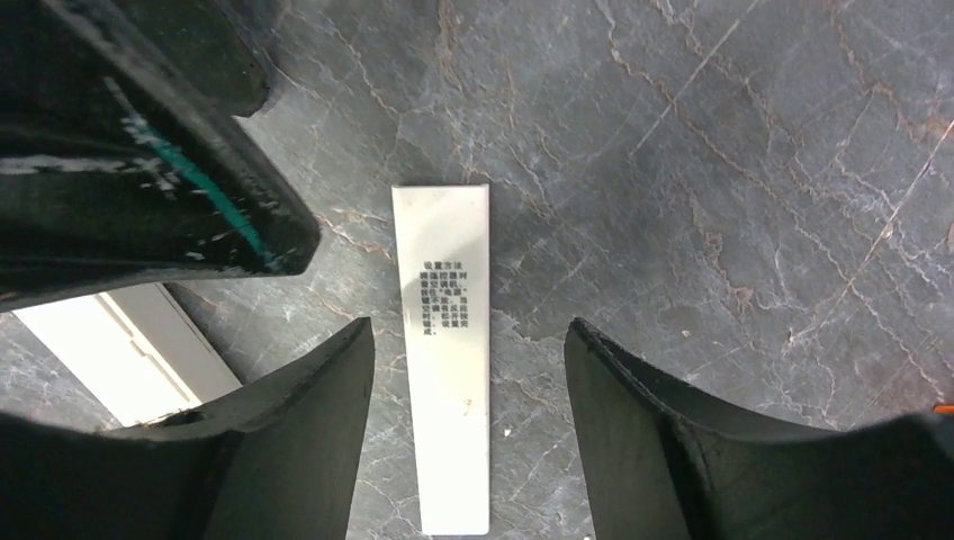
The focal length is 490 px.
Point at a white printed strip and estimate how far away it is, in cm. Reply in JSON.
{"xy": [442, 214], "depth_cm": 15.0}
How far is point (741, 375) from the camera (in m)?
0.177
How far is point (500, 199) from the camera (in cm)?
15.0
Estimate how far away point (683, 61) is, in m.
0.133
